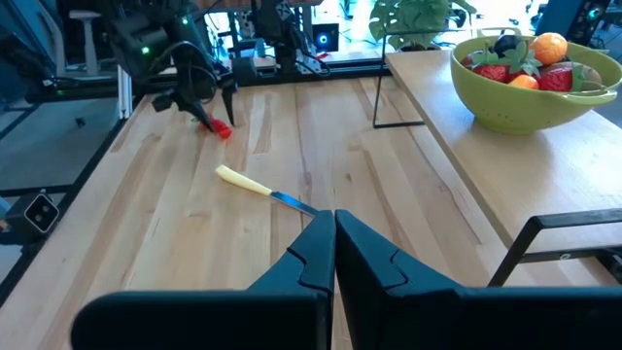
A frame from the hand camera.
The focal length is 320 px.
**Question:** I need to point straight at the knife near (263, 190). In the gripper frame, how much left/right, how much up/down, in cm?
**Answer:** You'd move 8.1 cm left and 14.0 cm down.

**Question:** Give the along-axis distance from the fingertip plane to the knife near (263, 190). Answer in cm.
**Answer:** 35.5 cm.

